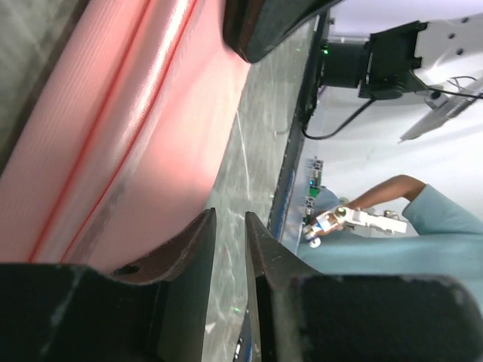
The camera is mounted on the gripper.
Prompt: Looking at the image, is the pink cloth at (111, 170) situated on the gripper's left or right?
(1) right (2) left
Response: 2

